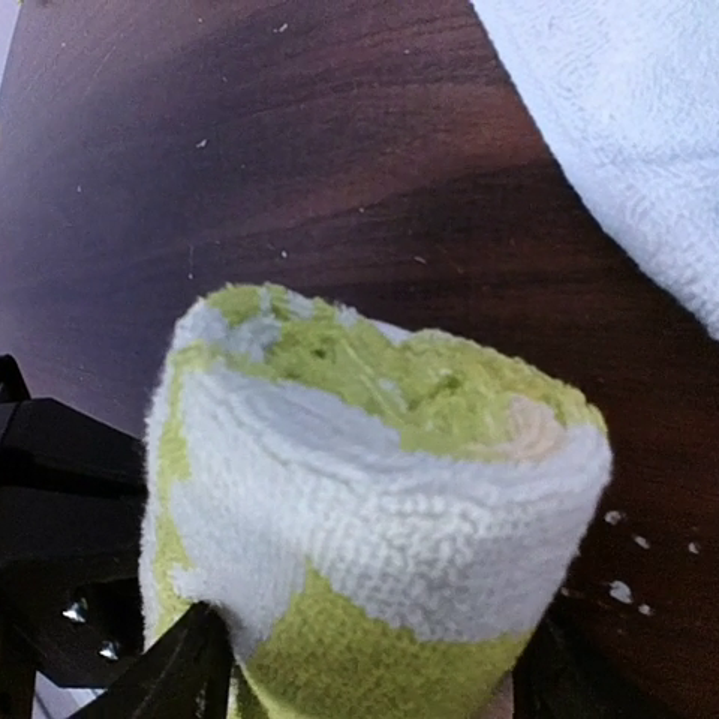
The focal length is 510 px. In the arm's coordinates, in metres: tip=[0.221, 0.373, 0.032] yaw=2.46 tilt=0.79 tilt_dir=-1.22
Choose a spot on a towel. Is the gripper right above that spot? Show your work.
Towel: at (375, 493)
Where the gripper would land: (369, 628)
Error right in the image ≈ 0.021 m
Error up in the image ≈ 0.039 m
Image right, in the arm's axes = (cos(yaw), sin(yaw)) = (cos(2.46), sin(2.46)) = (-0.777, 0.630)
Image up, in the arm's axes = (-sin(yaw), cos(yaw)) = (-0.630, -0.777)
Move = error right × image right + error up × image up = 0.021 × (-0.777, 0.630) + 0.039 × (-0.630, -0.777) = (-0.041, -0.017) m
Goal = tip + move = (0.221, 0.373) + (-0.041, -0.017) = (0.180, 0.356) m
Length of the move = √((-0.041)² + (-0.017)²) = 0.044 m
Lined up (within 0.02 m)? 0.044 ≥ 0.02, so no
